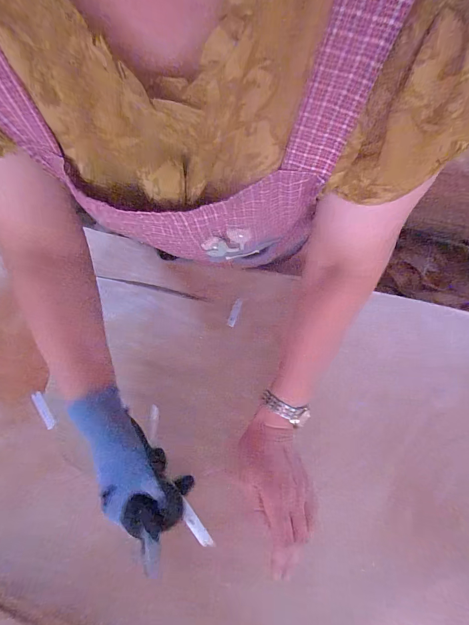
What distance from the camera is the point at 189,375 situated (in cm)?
50.7

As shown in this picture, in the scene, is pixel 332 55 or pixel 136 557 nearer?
pixel 332 55

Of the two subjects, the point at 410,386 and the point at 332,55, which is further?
the point at 410,386

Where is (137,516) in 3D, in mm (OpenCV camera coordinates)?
(-102, 213, 333)

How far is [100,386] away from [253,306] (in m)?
0.27

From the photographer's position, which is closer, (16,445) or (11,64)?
(11,64)

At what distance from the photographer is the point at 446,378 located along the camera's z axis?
496 millimetres

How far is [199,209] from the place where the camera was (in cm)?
23.6

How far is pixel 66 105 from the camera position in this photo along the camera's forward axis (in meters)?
0.20

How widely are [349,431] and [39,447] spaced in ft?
1.50

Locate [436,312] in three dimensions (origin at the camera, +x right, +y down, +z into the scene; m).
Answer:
(0.331, 0.000, 0.521)

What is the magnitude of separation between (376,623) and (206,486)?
0.25m

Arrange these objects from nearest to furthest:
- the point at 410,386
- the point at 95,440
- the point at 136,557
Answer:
the point at 95,440 → the point at 136,557 → the point at 410,386

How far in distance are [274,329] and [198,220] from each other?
296 millimetres

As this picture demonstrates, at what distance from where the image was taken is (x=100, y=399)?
1.206 ft

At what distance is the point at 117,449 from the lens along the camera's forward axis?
35.5 cm

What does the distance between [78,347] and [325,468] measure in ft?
1.24

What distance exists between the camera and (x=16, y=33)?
0.570 ft

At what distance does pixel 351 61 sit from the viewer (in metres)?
0.17

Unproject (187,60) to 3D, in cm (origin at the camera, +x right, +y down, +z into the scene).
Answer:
(-2.5, -13.6, 17.1)

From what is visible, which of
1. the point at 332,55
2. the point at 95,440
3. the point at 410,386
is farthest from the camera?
the point at 410,386

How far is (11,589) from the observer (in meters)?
0.39

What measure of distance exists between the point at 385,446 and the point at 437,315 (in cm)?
22.7
